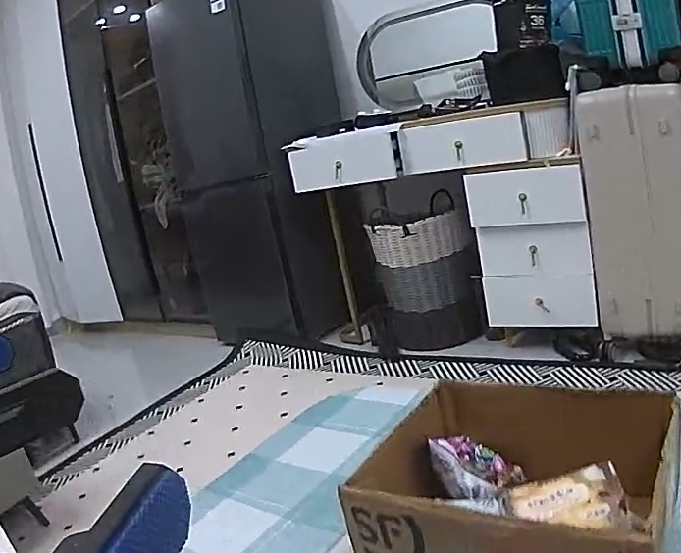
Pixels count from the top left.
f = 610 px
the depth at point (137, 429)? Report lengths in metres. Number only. 2.02
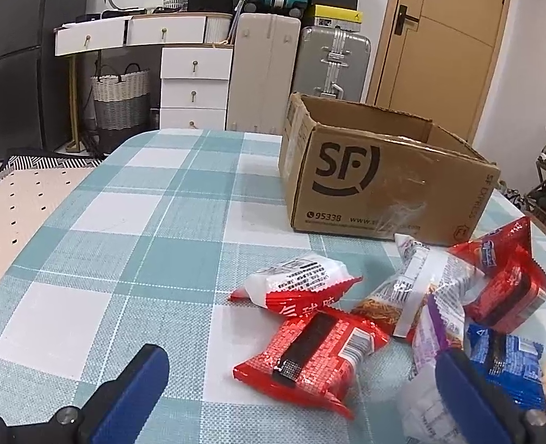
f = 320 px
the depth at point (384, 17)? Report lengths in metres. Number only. 2.23
